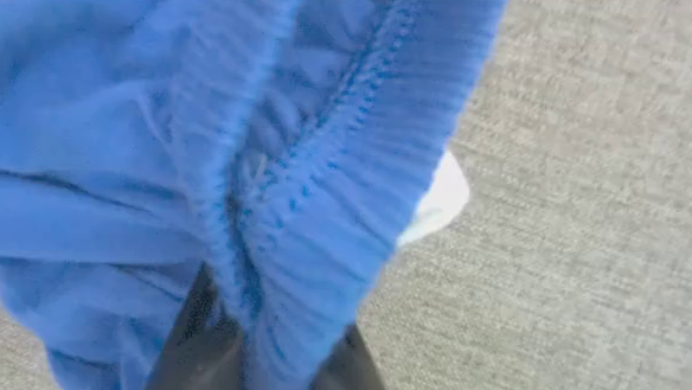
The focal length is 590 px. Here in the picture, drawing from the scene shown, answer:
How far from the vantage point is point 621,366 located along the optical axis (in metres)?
0.135

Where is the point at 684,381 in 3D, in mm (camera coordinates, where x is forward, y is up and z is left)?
(135, -39, -70)

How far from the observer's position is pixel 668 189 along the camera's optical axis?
132 mm

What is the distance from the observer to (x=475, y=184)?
0.131 metres

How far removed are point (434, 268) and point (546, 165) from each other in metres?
0.031

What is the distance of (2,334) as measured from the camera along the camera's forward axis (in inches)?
5.25

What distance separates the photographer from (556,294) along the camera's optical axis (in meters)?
0.133

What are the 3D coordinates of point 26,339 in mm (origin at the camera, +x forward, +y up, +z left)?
(133, -36, 78)

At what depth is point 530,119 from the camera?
130 mm

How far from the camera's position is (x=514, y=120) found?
0.130 meters

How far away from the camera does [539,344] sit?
0.439ft

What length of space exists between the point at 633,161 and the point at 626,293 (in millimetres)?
27

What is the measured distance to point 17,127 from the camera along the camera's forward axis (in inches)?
4.03

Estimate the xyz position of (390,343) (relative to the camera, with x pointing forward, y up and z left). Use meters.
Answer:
(0.134, -0.033, -0.010)
